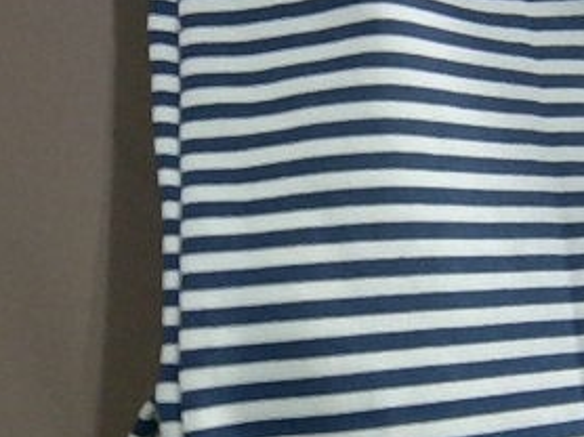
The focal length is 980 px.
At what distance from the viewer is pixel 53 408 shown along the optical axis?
167 mm

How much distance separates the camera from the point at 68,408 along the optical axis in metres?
0.17

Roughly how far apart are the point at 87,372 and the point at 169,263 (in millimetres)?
25

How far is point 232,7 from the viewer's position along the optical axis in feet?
0.63

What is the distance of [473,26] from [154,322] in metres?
0.09

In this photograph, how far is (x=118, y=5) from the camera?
18.9cm

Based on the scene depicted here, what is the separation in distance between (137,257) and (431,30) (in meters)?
0.07

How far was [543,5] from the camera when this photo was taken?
0.696 ft

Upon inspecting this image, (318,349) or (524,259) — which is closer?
(318,349)

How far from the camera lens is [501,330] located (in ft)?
0.61

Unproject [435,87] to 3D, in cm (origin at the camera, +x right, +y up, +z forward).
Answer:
(2.7, 2.5, 19.3)

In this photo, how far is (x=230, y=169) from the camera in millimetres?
180

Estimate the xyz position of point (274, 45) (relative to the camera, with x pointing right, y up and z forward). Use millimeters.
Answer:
(-4, 33, 189)

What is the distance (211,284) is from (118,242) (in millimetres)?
20

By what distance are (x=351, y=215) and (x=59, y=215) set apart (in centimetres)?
5.3

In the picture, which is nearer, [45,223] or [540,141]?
[45,223]

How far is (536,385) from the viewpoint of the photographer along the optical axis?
188 millimetres

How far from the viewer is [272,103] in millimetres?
185

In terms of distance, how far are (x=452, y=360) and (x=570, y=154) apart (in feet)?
0.18

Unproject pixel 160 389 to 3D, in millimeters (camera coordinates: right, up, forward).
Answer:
(-23, -30, 168)
